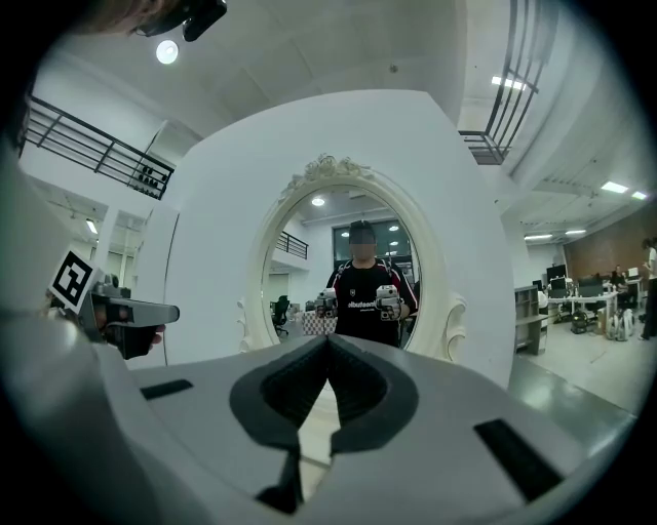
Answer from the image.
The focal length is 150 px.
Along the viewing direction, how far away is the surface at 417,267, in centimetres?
32.4 centimetres from the camera.

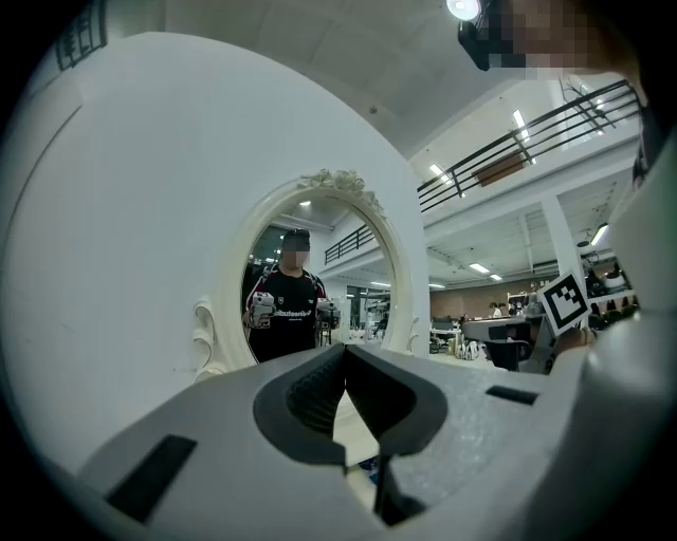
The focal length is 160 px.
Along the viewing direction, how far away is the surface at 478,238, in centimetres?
249.6 centimetres from the camera.

